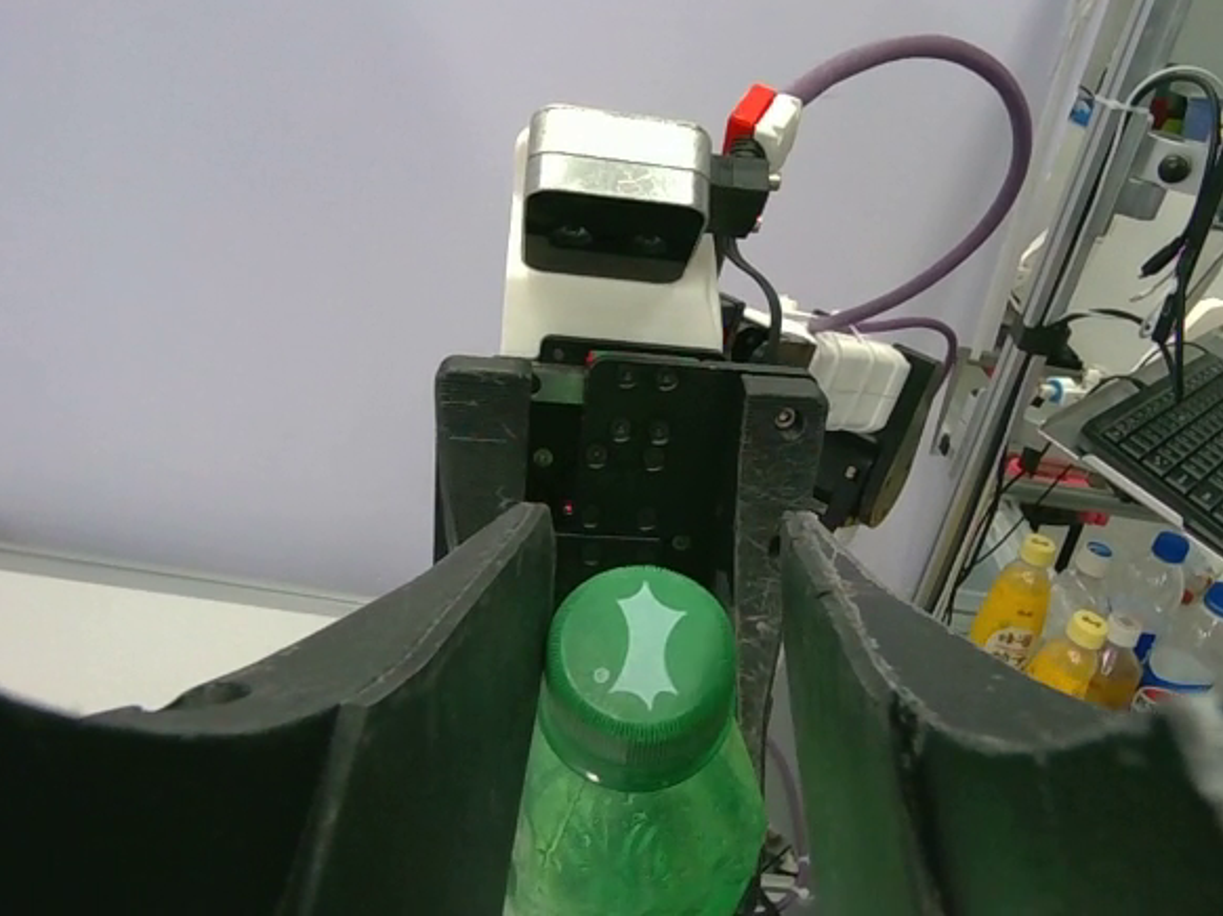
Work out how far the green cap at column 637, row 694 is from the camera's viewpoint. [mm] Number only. 131
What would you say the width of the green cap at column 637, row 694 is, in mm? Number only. 28
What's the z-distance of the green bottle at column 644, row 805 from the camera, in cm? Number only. 14.3
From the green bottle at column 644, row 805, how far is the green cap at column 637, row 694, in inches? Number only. 1.0
